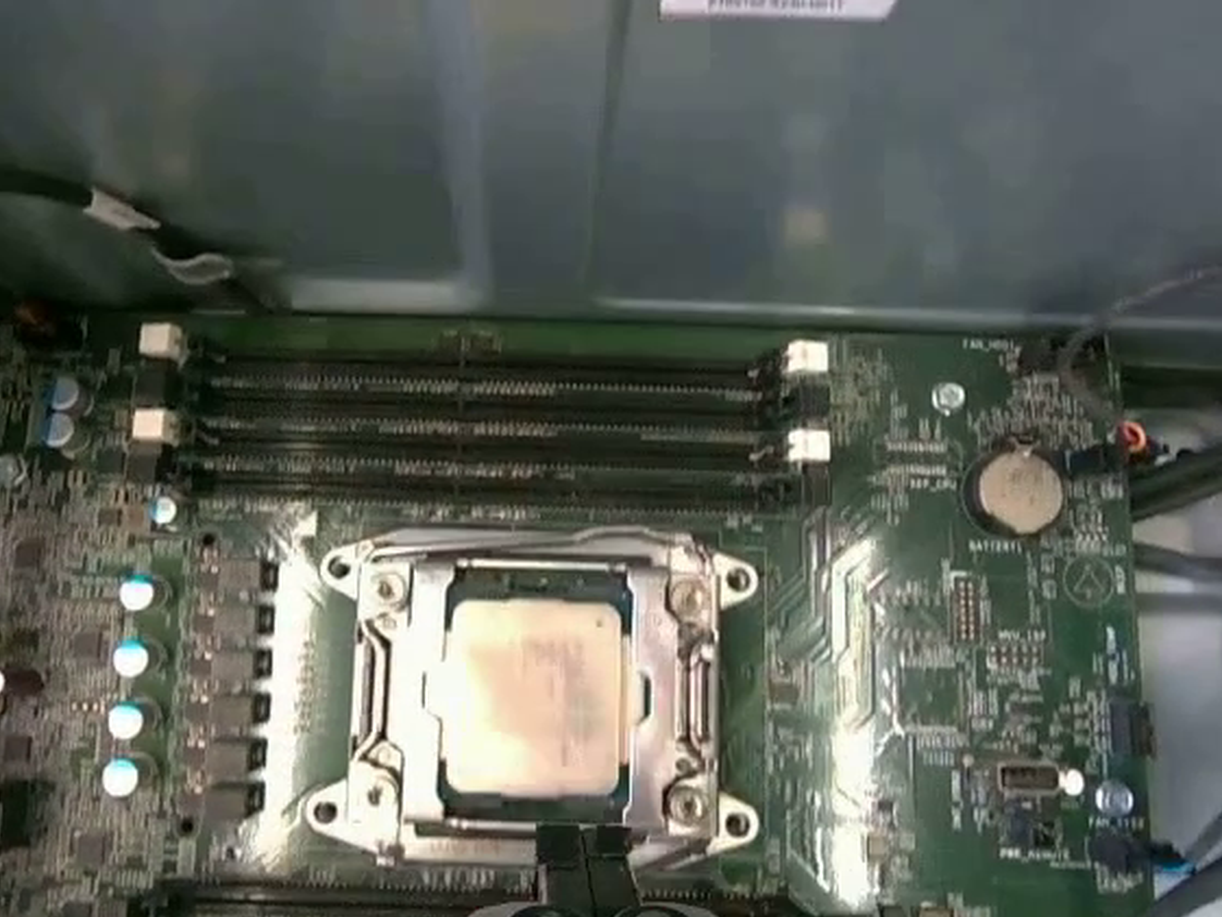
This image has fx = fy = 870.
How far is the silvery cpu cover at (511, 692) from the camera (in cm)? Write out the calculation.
Physical span ≈ 8.3 cm
Edge pixels: (350, 685), (718, 703)
Span in pixels = √((718 - 350)² + (703 - 685)²) = 368 px
Distance = focal length · physical span / span in pixels = 870 · 8.3 / 368 = 19.6 cm
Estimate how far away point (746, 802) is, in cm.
19.8
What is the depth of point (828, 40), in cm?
11.7
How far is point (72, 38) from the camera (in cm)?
12.4
